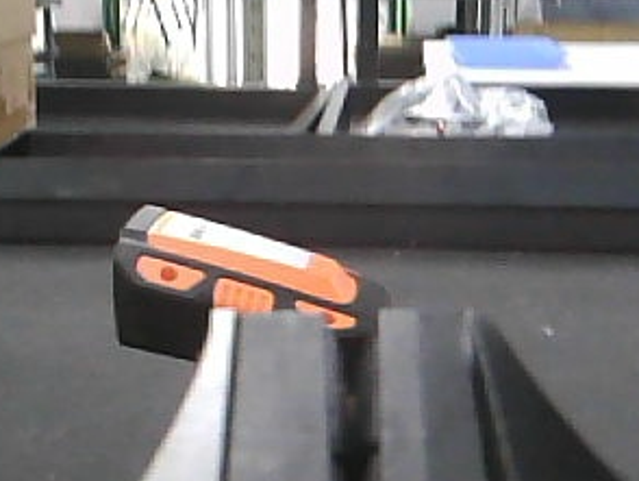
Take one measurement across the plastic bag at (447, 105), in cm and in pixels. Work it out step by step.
Real span ≈ 27.6 cm
Edges: (379, 105), (544, 105)
Span in pixels = 544 − 379 = 165 px
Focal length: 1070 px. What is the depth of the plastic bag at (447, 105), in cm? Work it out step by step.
Depth = focal length × real span / span in pixels = 1070 × 27.6 / 165 = 179.0 cm
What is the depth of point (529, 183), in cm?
95.4
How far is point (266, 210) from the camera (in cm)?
97.1
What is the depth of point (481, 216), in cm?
96.2
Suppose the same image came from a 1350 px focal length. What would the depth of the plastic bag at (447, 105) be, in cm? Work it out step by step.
Depth = focal length × real span / span in pixels = 1350 × 27.6 / 165 = 225.8 cm
